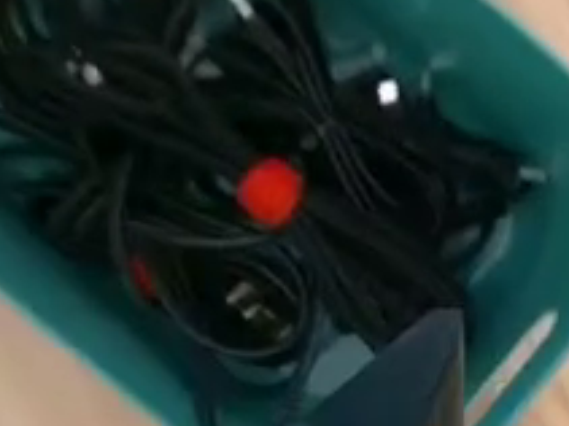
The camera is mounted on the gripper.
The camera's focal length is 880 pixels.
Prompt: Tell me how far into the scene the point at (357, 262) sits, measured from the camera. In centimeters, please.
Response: I'd estimate 37.7cm.

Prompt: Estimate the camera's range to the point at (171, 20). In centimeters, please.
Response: Somewhere near 38.1cm.

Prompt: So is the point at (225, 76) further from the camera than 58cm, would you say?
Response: Nope.

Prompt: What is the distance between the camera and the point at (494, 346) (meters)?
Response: Estimated at 0.372m.

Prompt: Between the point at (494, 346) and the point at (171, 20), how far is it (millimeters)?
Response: 194mm or so.

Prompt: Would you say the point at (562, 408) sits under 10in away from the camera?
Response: Nope.

